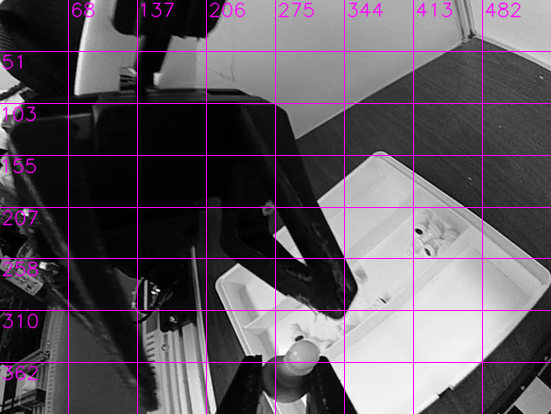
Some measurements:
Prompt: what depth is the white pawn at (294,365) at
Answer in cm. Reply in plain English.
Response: It's about 7.6 centimeters away.

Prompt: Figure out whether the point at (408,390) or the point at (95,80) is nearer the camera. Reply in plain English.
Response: I'd say the point at (95,80).

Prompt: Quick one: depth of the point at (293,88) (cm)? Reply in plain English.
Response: 55.1 centimeters or so.

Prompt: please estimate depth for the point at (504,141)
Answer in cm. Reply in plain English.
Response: Its depth is about 34.1 centimeters.

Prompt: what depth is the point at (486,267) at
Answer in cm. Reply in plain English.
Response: 26.9 centimeters.

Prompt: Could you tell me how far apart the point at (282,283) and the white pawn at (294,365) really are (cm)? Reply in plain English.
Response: About 3.9 centimeters, straight-line.

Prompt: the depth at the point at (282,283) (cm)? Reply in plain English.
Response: It's 11.2 centimeters away.

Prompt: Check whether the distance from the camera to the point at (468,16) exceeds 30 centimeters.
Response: Yes.

